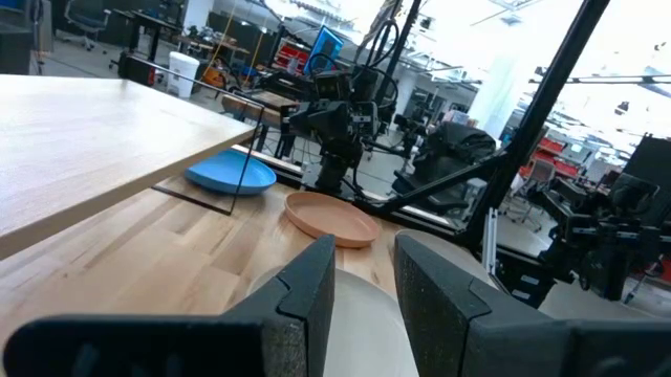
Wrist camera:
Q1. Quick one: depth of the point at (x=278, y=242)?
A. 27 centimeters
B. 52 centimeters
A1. B.

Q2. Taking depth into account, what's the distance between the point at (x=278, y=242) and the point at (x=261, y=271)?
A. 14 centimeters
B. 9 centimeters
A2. B.

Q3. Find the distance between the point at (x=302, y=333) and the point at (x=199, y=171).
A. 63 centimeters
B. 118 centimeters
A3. A.

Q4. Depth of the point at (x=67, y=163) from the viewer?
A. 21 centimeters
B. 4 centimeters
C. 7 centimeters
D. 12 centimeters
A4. A.

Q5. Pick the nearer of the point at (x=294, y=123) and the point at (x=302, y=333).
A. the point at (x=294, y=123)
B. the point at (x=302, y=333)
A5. B.

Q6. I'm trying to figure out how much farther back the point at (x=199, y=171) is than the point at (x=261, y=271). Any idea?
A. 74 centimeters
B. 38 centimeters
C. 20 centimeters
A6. C.

